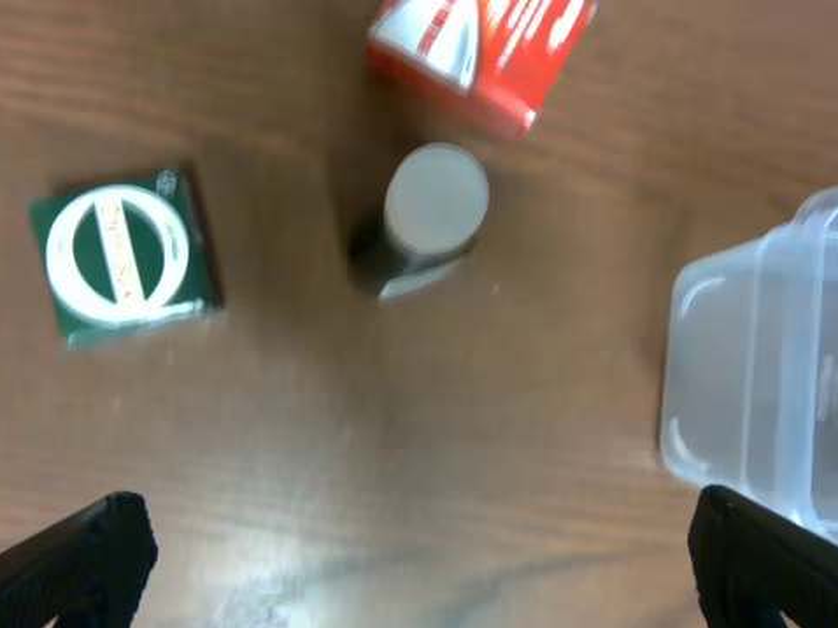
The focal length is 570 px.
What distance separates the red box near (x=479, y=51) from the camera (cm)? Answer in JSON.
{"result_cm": 25.9}

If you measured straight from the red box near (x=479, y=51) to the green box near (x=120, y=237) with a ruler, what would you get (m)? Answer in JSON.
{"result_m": 0.178}

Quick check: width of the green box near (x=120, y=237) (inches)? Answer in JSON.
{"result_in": 2.5}

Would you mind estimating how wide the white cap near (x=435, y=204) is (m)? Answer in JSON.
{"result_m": 0.029}

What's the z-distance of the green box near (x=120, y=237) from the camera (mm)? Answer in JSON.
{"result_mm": 237}

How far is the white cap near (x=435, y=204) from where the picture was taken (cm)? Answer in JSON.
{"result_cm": 17.1}

